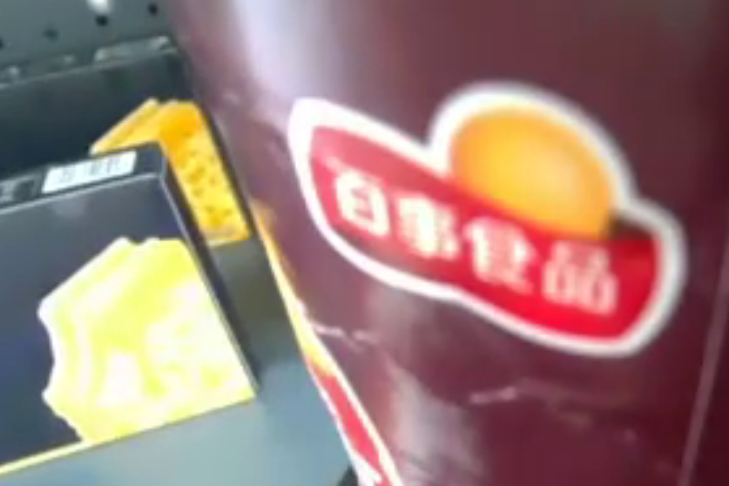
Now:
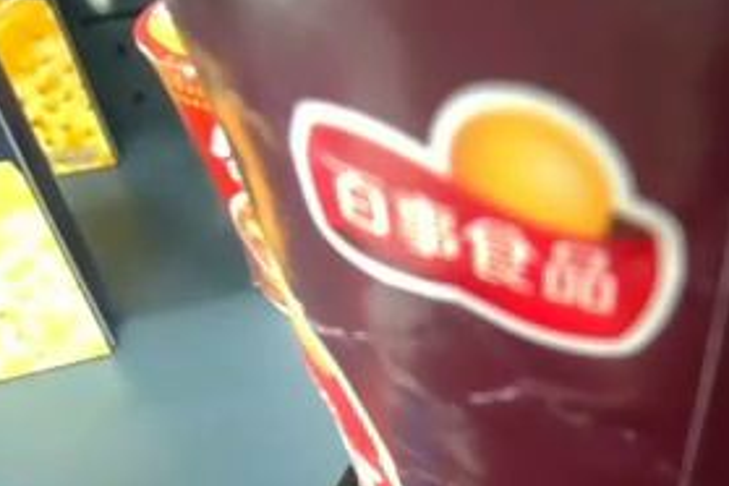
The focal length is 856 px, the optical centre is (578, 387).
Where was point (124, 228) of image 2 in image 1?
[259, 290]
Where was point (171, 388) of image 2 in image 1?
[306, 425]
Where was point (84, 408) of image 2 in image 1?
[236, 445]
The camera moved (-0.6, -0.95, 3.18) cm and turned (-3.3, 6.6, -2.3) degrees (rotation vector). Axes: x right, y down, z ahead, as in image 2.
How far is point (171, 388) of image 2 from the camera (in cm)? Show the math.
Match in image 1: (306, 425)
Lens distortion: small
Without the rotation = (306, 425) rotated by (3.3, -6.6, 2.3) degrees = (193, 363)
Disparity in y = 363 − 388 = -25 px
Pixels from centre = 363 − 387 = -24 px
Depth = (focal length × move down − pixels from centre × move ahead) ÷ disparity = (856 × (-0.95) − (-24) × 3.18) ÷ (-25) = (-813.2 − (-76.32)) ÷ (-25) = -736.88 ÷ (-25) = 29.5 cm
